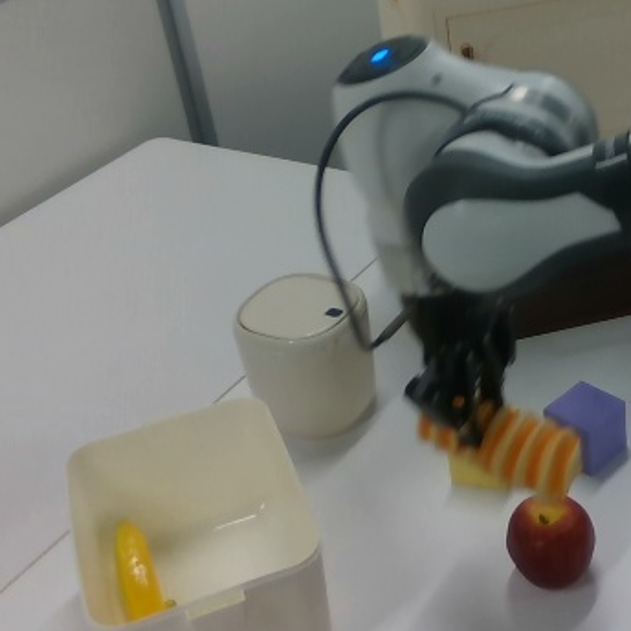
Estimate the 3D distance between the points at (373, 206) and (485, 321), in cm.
13.4
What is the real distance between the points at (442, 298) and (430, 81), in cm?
17.7
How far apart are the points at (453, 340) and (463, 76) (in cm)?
21.9
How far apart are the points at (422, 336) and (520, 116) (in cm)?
22.6
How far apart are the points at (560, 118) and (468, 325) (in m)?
0.20
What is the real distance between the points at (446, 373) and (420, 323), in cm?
5.0
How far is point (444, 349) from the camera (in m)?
0.88
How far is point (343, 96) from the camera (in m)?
0.76
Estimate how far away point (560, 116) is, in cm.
73.7
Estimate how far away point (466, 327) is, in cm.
86.3
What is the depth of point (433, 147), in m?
0.77
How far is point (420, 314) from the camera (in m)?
0.86
